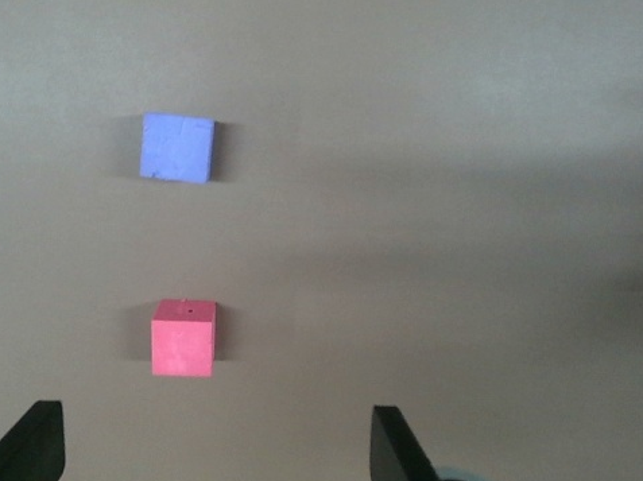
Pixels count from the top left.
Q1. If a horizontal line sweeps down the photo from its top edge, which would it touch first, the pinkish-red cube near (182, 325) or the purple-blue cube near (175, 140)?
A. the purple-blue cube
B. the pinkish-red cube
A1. A

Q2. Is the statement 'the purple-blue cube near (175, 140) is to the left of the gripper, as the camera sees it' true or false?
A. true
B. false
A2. A

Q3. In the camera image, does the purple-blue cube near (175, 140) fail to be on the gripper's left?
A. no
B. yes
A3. A

